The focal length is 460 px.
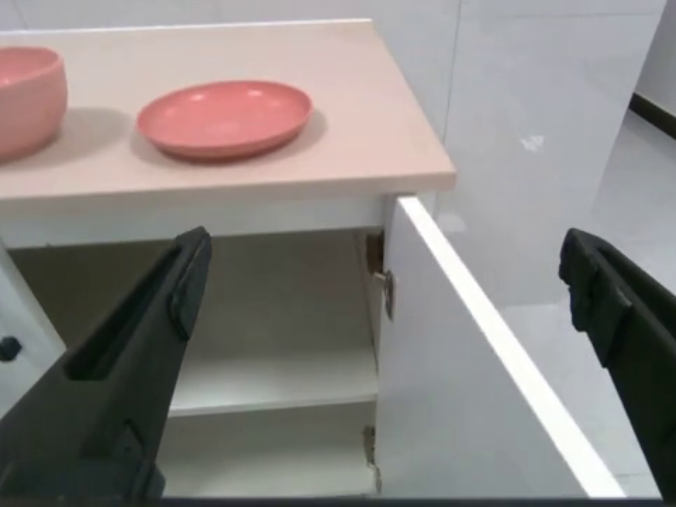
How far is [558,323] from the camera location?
4.012 feet

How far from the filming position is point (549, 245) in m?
1.263

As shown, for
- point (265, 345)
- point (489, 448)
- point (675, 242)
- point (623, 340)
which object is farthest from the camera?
point (675, 242)

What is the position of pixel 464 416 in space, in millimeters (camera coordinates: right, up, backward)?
(88, -115, -318)

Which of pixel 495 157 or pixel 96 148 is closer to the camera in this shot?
pixel 96 148

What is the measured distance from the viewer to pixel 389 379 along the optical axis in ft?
1.750

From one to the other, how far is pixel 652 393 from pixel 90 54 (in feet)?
2.743

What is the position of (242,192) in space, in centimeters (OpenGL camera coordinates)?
(-7.8, 5.0, -37.5)

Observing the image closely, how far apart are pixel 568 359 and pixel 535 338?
9.5 cm

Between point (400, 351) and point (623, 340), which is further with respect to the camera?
point (400, 351)

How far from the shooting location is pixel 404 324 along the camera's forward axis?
0.427 m

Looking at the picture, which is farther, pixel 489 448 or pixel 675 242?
pixel 675 242

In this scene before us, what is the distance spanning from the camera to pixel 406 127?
44.9 cm

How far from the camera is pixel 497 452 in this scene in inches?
10.77

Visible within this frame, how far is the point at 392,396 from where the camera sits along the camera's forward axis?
532mm

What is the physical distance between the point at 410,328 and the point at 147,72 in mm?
498

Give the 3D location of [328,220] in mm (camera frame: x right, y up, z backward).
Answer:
(-9, 30, -418)

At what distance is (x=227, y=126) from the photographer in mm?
466

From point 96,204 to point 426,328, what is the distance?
0.933 ft

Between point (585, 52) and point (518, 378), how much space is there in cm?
92.1

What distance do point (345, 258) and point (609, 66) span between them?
69.4cm

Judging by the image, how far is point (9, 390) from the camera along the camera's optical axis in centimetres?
54.0

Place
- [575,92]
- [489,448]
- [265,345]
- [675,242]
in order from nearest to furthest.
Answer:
[489,448] → [265,345] → [575,92] → [675,242]
